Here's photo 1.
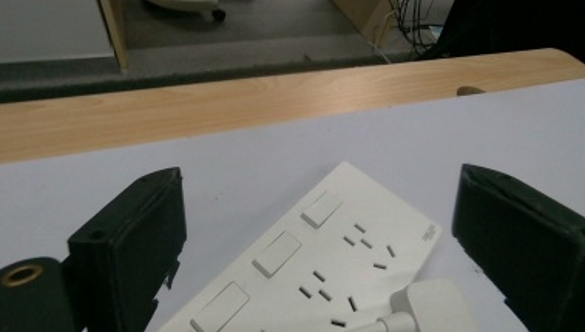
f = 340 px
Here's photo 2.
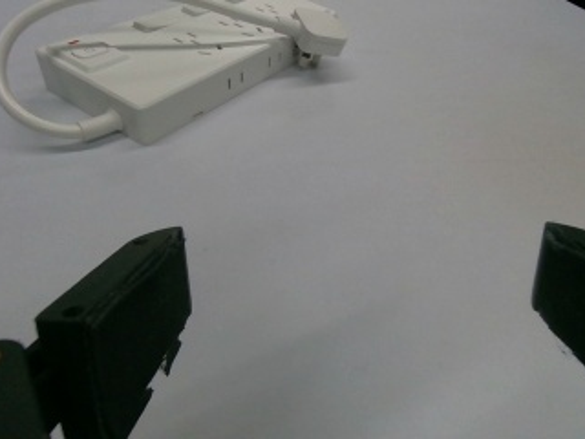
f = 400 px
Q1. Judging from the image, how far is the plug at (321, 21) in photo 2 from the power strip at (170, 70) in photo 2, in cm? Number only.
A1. 11.7

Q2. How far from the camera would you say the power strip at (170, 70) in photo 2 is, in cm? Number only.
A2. 23.9

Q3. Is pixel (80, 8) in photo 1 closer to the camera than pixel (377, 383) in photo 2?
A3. no

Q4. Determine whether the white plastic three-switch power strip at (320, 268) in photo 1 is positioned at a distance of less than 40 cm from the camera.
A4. yes

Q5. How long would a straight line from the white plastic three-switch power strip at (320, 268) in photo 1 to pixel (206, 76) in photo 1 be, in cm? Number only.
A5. 131.7

